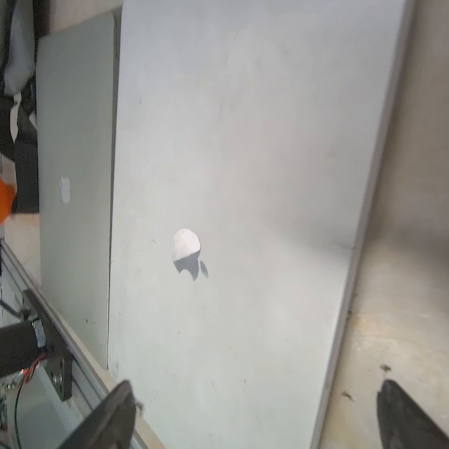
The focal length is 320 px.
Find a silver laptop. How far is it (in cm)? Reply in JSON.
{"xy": [76, 54], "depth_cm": 28.4}
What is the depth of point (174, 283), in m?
0.22
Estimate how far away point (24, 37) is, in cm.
33.5
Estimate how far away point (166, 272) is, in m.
0.23
